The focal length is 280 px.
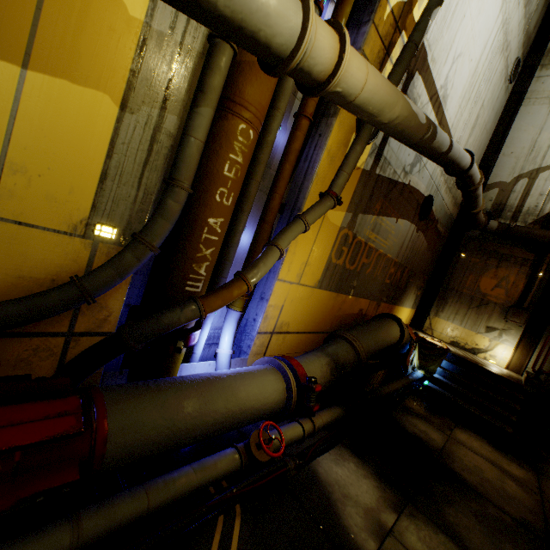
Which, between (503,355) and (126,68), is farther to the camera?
(503,355)

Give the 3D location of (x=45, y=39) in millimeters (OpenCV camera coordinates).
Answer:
(-1778, -1825, 2127)

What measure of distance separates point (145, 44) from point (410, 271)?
31.7ft

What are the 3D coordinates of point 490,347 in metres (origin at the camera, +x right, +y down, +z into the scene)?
(8.05, 2.72, 10.29)

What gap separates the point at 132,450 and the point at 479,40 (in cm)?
1157

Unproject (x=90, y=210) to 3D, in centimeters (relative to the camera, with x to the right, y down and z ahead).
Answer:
(-180, -64, 269)

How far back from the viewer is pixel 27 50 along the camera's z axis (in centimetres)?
209

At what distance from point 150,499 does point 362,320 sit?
7.04 metres

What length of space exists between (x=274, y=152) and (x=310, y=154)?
28.3 inches

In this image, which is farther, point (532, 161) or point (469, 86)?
point (532, 161)

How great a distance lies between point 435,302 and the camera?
1169 cm

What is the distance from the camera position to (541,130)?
10281mm

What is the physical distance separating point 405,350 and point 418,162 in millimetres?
5532

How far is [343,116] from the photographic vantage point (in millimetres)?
4730

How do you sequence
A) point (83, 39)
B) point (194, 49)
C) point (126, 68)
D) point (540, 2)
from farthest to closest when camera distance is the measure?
point (540, 2) → point (194, 49) → point (126, 68) → point (83, 39)

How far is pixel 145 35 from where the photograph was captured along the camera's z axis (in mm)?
2539

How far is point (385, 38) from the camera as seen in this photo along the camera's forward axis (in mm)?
4805

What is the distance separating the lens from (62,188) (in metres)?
2.49

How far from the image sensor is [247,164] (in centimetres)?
350

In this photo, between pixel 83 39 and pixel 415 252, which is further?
pixel 415 252

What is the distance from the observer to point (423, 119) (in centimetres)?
417

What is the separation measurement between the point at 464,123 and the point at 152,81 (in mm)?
9766

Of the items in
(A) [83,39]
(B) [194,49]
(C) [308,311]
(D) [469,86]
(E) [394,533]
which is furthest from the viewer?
(D) [469,86]
